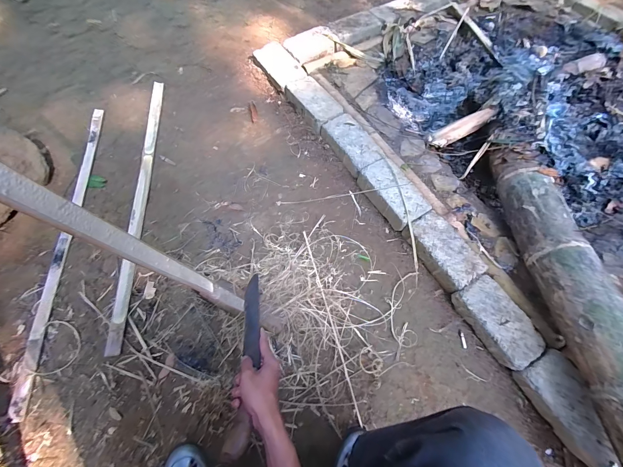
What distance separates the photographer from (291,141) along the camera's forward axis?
0.952 meters

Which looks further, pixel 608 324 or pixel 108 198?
pixel 108 198

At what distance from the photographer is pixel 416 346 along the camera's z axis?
2.332 ft

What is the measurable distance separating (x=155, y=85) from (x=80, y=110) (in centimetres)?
27.6

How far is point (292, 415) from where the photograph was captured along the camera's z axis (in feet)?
2.058

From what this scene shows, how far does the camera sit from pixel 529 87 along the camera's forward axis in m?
0.898

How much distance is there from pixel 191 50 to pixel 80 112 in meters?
0.458

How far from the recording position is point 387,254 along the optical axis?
81.4 cm

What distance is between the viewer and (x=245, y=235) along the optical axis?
2.666 ft

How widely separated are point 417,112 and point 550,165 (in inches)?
19.89

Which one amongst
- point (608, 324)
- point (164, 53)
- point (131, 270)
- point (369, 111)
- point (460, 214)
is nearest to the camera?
point (608, 324)

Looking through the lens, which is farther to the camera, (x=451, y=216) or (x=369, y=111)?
(x=369, y=111)

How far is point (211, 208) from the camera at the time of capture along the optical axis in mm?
845

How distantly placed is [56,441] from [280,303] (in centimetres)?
52.6

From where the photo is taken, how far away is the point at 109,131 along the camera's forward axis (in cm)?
92.6

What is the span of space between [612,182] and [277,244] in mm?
1094

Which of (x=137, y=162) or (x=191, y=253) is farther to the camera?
(x=137, y=162)

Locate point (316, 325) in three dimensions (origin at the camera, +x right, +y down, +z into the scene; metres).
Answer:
(0.014, 0.229, 0.710)

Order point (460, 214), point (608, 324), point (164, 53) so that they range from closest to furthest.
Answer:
point (608, 324) → point (460, 214) → point (164, 53)

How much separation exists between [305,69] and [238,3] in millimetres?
577

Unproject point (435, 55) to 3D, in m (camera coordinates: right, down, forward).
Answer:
(0.511, -0.731, 1.166)

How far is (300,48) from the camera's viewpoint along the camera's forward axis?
3.477 feet

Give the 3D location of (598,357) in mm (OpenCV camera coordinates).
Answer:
(546, 236, 540)
